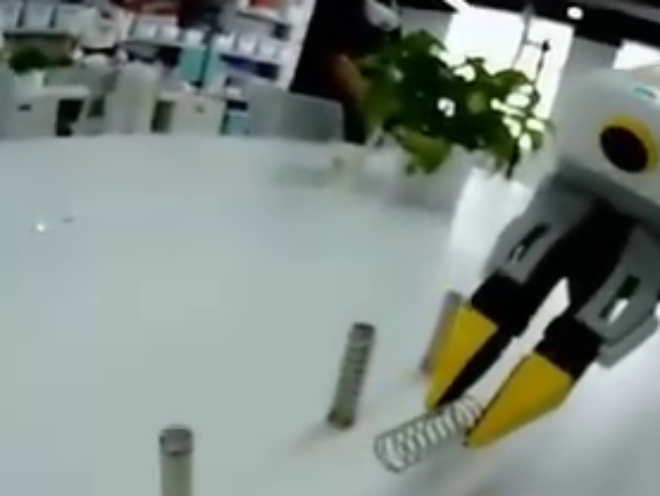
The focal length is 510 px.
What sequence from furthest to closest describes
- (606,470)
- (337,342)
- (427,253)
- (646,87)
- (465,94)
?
1. (465,94)
2. (427,253)
3. (337,342)
4. (606,470)
5. (646,87)

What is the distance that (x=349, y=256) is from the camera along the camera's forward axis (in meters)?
0.546

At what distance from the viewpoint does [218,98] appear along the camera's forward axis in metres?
3.250

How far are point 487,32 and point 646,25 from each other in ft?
5.755

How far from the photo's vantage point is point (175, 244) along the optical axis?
18.96 inches

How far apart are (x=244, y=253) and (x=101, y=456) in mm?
302

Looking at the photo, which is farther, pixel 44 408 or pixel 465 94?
pixel 465 94

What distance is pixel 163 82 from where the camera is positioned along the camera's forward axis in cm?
288.2

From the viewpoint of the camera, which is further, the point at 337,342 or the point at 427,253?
the point at 427,253

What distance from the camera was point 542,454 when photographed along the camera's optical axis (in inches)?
10.15

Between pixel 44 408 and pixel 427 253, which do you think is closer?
pixel 44 408

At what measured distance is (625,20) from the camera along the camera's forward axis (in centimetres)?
410.3

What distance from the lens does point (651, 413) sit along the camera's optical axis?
0.325 metres

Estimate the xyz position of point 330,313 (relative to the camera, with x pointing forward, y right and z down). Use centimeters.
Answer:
(39.7, 0.0, 5.1)

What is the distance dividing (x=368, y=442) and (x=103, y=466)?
0.443 feet

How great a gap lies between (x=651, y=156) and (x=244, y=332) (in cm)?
26.9

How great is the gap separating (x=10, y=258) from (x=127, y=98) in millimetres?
2463

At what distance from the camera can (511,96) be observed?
0.858 metres

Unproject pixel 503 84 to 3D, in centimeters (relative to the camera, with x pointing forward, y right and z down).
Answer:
(84.7, 30.0, -30.6)

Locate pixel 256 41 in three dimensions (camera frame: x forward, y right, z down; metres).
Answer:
(5.121, -0.859, -2.227)

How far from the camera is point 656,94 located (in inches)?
6.26

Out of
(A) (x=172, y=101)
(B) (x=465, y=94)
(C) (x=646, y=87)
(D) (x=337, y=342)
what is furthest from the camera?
(A) (x=172, y=101)

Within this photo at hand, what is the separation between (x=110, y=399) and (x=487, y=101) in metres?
0.803
